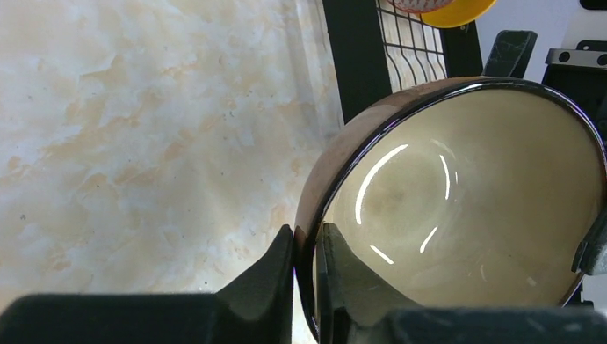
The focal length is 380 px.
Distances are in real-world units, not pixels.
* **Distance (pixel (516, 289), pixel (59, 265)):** 22cm
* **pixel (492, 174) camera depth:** 17cm
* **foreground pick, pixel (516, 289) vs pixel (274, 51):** Pixel (516, 289)
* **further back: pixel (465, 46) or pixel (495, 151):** Pixel (465, 46)
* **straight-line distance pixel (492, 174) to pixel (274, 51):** 21cm
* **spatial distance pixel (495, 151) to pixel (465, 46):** 42cm
